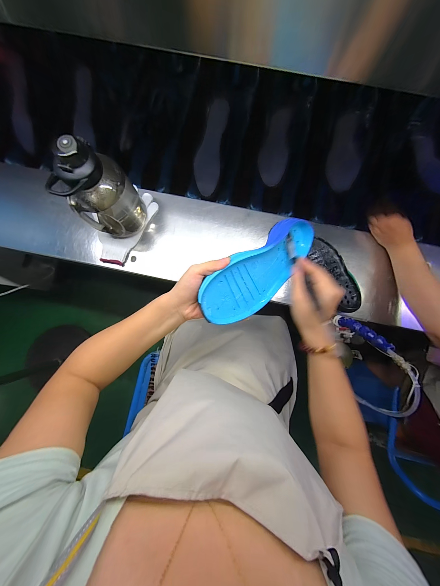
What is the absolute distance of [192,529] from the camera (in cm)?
14.7

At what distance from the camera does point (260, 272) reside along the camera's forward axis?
329mm

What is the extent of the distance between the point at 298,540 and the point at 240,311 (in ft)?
0.755

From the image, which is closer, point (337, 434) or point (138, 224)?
point (337, 434)

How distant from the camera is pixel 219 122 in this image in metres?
0.538

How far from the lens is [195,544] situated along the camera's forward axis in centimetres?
14.1

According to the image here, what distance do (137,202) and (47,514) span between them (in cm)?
53.1

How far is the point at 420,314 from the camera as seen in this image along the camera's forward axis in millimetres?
445

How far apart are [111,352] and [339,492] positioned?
1.161ft

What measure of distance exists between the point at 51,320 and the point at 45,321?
2.5cm

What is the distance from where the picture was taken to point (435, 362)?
0.586 m

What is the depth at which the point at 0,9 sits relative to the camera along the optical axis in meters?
0.590

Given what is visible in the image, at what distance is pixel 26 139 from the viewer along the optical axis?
2.005 feet

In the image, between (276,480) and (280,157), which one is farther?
(280,157)

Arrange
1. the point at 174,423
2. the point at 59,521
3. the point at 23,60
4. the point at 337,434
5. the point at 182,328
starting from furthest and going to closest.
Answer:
the point at 23,60 > the point at 182,328 > the point at 337,434 > the point at 174,423 > the point at 59,521

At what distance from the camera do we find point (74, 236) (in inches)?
21.09

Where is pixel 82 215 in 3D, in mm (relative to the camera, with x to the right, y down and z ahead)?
(-287, -164, 419)

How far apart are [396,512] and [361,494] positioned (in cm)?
133.1

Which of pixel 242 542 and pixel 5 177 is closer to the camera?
pixel 242 542

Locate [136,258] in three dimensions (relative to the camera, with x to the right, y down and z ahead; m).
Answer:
(-0.223, -0.093, 0.534)

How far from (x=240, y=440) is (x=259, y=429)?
3.2 cm

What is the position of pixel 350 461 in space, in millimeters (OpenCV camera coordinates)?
(174, 224, 266)

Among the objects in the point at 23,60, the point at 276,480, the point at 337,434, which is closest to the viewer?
the point at 276,480
